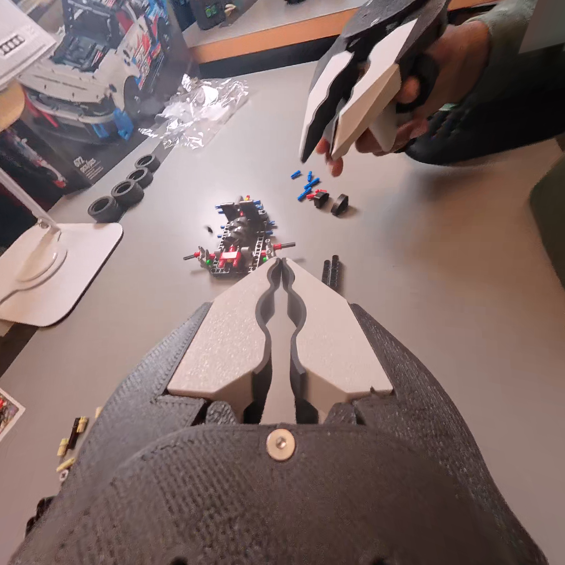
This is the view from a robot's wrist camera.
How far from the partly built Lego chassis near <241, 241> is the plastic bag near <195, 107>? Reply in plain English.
About 41.0 centimeters apart.
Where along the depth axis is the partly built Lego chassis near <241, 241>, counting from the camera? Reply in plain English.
Looks like 25.8 centimeters.
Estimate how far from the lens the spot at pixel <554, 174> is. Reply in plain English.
Maybe 20.7 centimeters.
